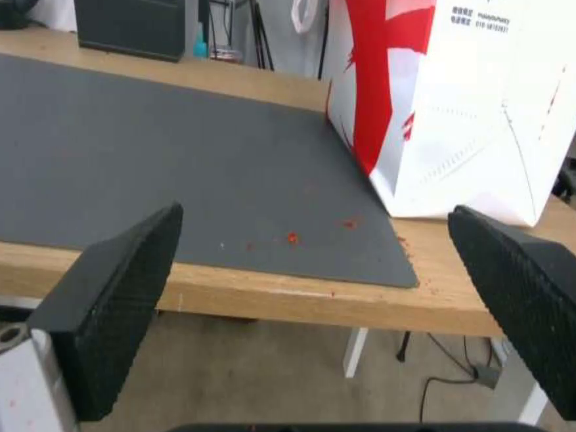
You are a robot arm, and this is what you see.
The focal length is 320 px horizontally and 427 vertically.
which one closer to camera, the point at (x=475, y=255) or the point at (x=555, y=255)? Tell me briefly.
Going with the point at (x=555, y=255).
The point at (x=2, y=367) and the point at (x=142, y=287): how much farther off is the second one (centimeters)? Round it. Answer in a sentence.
The point at (x=142, y=287) sits 3 cm further back.
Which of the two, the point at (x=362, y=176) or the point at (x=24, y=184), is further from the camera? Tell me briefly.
Farther: the point at (x=362, y=176)
